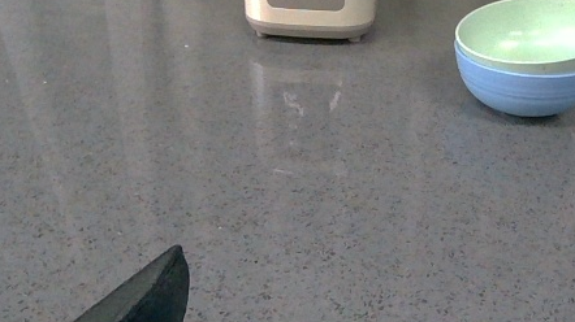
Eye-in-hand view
lateral correction for the blue bowl at (x=509, y=91): right
forward reach from the gripper tips to the blue bowl at (x=509, y=91): 32 cm
